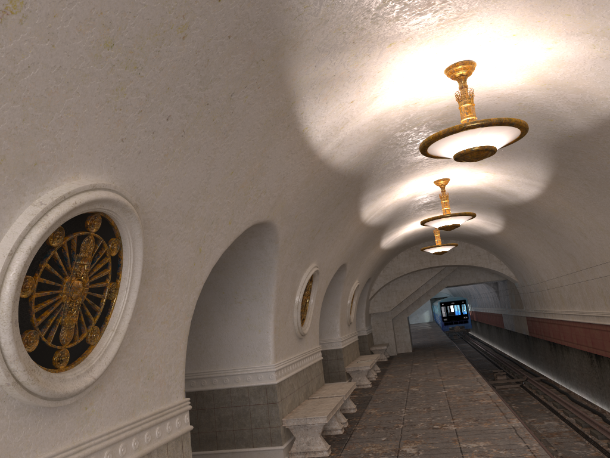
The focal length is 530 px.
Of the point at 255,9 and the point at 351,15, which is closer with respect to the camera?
the point at 255,9

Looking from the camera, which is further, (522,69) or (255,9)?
(522,69)

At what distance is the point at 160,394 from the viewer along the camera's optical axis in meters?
3.98

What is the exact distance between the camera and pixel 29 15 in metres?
2.07

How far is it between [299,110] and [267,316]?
336 centimetres

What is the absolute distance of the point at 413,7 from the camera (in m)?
3.96

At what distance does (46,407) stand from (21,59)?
1760 mm

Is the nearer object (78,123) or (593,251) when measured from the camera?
(78,123)

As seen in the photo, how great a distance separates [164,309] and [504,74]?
13.2 ft

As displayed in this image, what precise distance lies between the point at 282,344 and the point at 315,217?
6.08 ft

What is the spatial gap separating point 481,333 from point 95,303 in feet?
116

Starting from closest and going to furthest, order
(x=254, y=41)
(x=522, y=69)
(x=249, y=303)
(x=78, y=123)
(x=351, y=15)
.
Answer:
(x=78, y=123) → (x=254, y=41) → (x=351, y=15) → (x=522, y=69) → (x=249, y=303)

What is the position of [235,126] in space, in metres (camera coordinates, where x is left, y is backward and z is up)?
(0.52, -3.94, 0.77)

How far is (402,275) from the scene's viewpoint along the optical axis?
62.8 ft

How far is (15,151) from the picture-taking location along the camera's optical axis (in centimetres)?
231

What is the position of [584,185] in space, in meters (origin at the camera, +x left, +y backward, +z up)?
(-4.23, -7.99, 0.66)

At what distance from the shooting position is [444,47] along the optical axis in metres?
4.71

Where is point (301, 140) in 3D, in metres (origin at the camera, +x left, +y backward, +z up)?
(0.04, -5.08, 0.85)

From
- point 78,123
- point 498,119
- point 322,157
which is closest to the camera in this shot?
point 78,123

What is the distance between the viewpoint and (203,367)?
722cm

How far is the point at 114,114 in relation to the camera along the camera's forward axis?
9.11 ft

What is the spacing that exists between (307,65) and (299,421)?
474 cm

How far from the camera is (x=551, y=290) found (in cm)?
1439
